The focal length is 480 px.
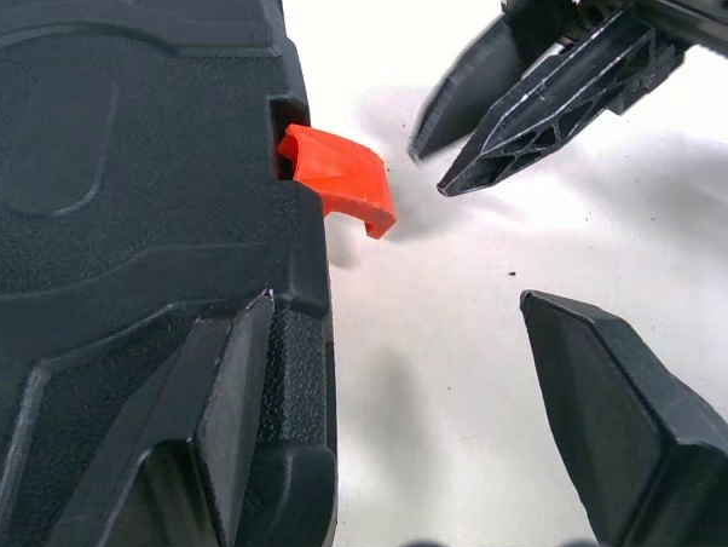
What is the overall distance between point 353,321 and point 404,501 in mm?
59

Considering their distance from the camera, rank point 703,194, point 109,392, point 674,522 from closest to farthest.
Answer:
point 674,522, point 109,392, point 703,194

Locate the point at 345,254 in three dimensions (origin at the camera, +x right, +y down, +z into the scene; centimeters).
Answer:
(-0.7, -0.7, 17.9)

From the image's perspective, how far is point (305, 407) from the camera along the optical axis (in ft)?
0.31

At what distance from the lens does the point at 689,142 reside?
0.26m

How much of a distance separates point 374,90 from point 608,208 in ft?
0.41

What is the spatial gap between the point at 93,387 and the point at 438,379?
101 millimetres

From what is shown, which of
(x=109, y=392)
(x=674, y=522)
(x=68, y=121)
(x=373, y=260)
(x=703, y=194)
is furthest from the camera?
(x=703, y=194)

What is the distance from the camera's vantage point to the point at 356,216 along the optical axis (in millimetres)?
151

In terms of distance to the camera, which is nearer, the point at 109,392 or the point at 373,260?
the point at 109,392

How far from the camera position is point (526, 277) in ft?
0.61

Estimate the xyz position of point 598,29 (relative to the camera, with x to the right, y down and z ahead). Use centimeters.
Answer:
(6.8, -7.1, 13.9)

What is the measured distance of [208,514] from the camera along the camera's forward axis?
6.5 centimetres

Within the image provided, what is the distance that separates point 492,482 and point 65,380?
0.11m

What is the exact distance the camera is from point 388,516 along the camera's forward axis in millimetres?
129

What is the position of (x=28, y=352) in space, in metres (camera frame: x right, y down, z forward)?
(-0.066, 0.016, 0.092)

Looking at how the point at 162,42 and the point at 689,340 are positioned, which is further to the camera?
the point at 689,340

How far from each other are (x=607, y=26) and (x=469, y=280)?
91mm

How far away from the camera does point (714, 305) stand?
0.635 ft

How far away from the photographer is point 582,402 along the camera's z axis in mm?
79

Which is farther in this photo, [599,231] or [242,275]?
[599,231]

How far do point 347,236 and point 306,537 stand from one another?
4.68 inches

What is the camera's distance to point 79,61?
14.4 centimetres
